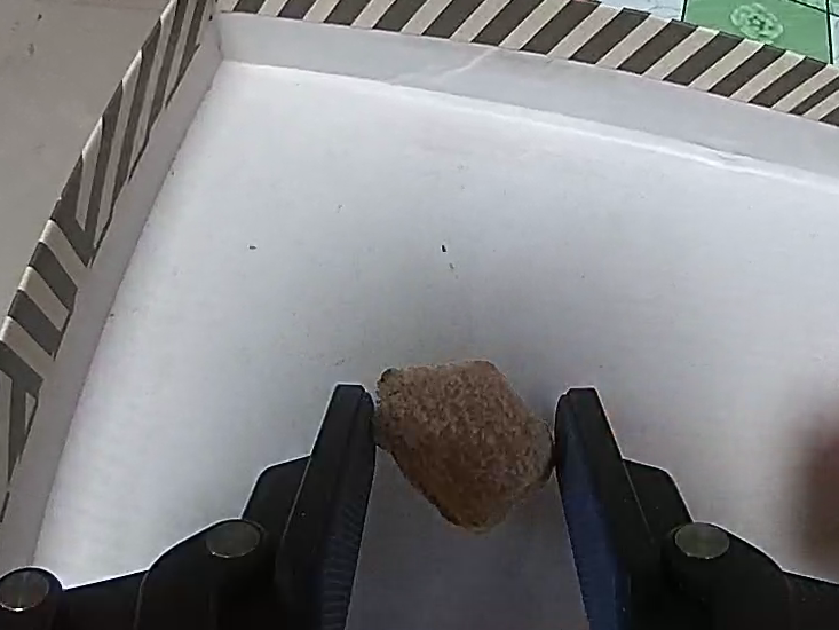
the beige chunk at (454, 426) grip opening ... 0.03 metres.
estimated depth of the beige chunk at (454, 426) ... 0.11 metres.
